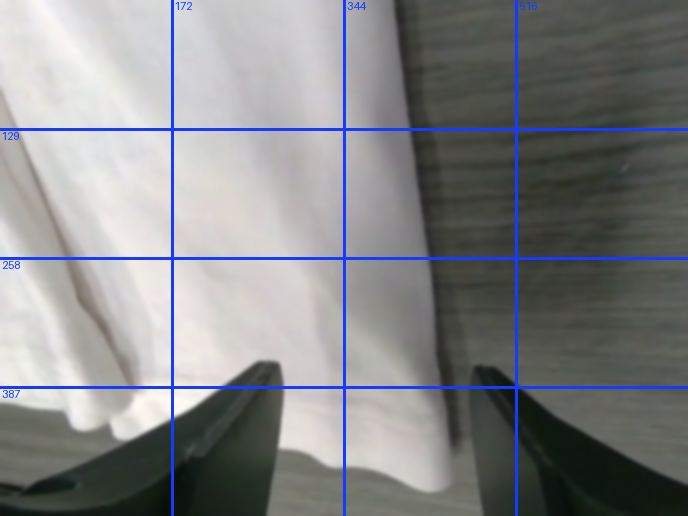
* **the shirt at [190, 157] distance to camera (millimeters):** 166
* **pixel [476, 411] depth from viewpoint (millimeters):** 132
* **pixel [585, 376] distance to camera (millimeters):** 152
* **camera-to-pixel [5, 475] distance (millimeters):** 294
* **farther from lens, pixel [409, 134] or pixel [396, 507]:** pixel [396, 507]
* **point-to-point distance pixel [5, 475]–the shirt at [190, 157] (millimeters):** 216
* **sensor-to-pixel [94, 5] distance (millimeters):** 160
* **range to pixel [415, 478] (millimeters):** 177
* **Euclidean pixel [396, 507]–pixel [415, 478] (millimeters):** 27
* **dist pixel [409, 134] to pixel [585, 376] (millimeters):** 74
